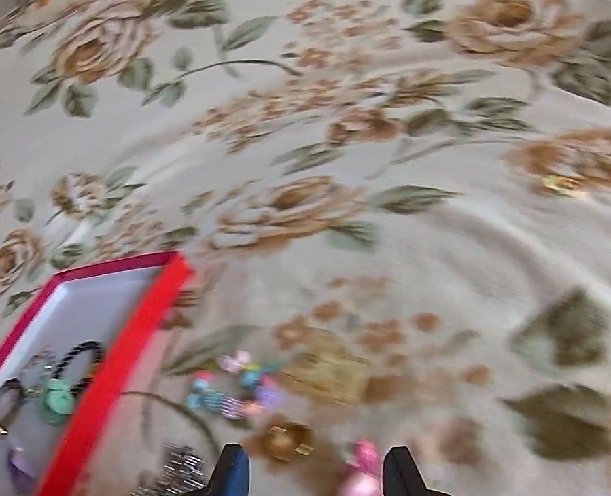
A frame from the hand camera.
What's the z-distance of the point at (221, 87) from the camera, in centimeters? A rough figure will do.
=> approximately 55 cm
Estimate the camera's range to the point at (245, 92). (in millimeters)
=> approximately 546 mm
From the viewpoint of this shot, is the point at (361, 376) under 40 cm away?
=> yes
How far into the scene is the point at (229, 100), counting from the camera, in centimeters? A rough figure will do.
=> approximately 55 cm
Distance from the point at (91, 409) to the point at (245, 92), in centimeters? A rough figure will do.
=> approximately 44 cm
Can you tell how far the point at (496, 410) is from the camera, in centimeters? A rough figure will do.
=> approximately 16 cm
